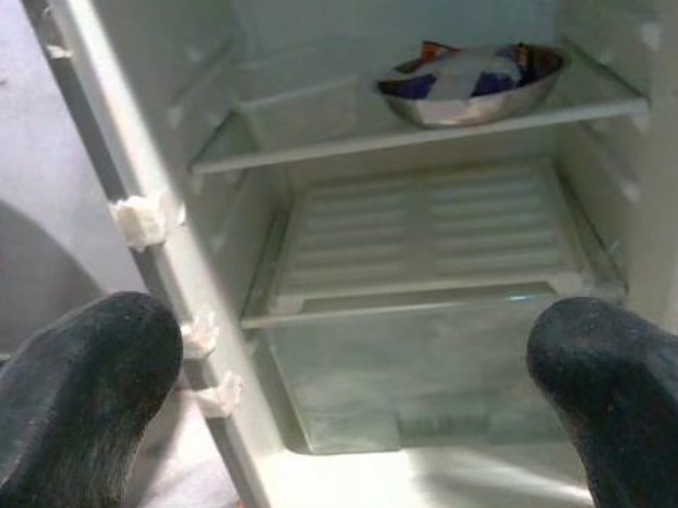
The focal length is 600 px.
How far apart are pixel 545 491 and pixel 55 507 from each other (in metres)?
0.660

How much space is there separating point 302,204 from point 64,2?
0.406 meters

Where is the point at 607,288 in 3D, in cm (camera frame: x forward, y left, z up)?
(53.9, -23.9, -3.1)

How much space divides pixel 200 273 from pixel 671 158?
0.379 meters

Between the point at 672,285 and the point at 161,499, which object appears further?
the point at 161,499

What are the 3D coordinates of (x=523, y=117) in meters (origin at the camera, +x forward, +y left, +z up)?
(0.472, -0.142, 0.105)

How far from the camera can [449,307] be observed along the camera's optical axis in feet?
1.843

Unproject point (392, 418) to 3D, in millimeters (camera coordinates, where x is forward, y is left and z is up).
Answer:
(677, -60, -189)

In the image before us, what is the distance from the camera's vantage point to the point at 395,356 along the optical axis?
619 mm

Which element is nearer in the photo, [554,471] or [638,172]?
[638,172]

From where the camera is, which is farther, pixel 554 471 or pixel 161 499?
pixel 161 499

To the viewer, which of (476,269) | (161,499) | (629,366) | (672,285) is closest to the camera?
(629,366)

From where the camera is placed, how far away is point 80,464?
6.5 centimetres

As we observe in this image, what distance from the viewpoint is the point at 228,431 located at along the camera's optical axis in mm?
571

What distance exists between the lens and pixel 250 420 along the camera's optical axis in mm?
611

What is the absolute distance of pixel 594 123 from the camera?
0.588m

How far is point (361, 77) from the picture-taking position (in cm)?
50.5

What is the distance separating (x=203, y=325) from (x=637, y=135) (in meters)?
0.391

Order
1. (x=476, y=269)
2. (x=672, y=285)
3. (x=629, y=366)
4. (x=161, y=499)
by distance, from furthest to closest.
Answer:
(x=161, y=499) → (x=476, y=269) → (x=672, y=285) → (x=629, y=366)

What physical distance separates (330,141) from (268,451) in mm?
351

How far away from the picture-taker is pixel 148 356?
0.289ft

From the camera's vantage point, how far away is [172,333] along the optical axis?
0.322ft

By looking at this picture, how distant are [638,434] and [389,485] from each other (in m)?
0.641
